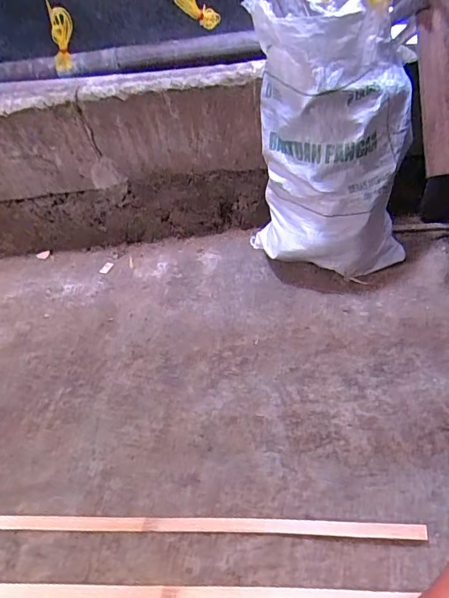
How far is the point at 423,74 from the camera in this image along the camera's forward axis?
77.2 centimetres

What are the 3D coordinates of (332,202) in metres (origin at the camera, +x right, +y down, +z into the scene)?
(0.185, -0.164, 0.768)

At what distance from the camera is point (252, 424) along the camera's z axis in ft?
2.37

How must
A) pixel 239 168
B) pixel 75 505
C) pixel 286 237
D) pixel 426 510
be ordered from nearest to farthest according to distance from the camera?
pixel 426 510 → pixel 75 505 → pixel 286 237 → pixel 239 168

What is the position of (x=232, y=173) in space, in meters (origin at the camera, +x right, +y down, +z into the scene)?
(0.020, -0.268, 0.987)

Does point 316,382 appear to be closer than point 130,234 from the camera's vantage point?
Yes

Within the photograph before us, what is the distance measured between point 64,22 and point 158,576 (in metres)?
0.72

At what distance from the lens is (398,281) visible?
0.89 m

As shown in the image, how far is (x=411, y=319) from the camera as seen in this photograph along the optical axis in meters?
0.82

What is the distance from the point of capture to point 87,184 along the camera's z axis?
1.01 m

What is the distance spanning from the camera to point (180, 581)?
1.938ft

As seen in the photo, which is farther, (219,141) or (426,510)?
(219,141)

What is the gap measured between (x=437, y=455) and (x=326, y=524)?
196 mm

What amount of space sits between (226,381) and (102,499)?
10.26 inches

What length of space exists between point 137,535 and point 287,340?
1.287ft

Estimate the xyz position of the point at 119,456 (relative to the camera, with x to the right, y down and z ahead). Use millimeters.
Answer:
(-163, 250, 737)

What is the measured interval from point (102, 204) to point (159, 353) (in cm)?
37.6

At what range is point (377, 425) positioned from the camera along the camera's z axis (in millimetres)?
683

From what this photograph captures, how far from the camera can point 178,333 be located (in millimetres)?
892

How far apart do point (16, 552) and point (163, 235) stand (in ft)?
2.20

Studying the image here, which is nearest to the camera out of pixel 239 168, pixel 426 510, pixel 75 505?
pixel 426 510

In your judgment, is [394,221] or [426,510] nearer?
[426,510]

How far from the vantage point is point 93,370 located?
86.4 centimetres
